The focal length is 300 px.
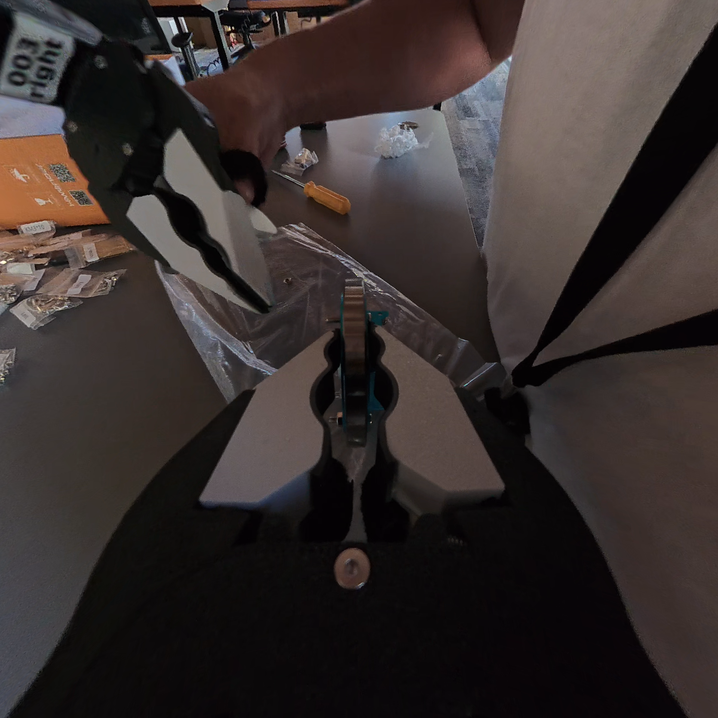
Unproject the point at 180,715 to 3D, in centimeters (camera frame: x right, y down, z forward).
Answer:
(-2.2, 4.3, 3.6)

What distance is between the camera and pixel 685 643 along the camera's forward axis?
0.114 metres

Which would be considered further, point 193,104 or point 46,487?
point 46,487

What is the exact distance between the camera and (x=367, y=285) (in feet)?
0.925

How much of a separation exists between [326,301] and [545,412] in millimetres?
187

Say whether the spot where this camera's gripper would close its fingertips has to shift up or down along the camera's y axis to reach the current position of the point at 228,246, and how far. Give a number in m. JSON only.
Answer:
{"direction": "up", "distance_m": 0.048}

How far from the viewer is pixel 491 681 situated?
0.039 meters

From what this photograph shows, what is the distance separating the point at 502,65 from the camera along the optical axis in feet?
11.129

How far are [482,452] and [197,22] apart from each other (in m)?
5.709

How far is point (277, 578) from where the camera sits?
0.048 meters

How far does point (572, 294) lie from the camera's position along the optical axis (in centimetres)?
13.9

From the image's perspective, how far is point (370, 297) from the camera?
10.74 inches

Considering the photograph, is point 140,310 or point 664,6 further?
point 140,310

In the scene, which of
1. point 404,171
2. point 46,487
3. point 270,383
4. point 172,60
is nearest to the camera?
point 270,383

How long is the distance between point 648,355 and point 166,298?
33.6 centimetres

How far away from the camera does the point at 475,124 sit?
8.219 feet

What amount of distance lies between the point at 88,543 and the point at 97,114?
23.8 centimetres

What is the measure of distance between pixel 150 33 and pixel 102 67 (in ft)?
7.433

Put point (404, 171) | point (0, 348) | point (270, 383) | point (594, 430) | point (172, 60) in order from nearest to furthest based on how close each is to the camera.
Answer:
1. point (270, 383)
2. point (594, 430)
3. point (0, 348)
4. point (404, 171)
5. point (172, 60)

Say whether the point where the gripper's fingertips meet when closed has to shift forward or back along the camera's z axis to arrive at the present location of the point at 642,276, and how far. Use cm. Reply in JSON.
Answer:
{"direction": "back", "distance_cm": 4.1}

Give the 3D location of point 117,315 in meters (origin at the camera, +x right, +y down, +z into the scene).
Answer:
(-0.213, -0.039, 0.266)

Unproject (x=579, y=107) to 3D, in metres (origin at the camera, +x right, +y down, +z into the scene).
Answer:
(0.095, -0.109, 0.130)

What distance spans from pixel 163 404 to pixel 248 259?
0.410ft

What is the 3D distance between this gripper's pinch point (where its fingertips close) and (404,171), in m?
0.360

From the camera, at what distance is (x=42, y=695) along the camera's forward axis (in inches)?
1.60

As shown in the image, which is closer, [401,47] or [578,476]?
[578,476]

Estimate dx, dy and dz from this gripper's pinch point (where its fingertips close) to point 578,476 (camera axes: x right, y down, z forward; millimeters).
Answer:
(116, 77, 7)
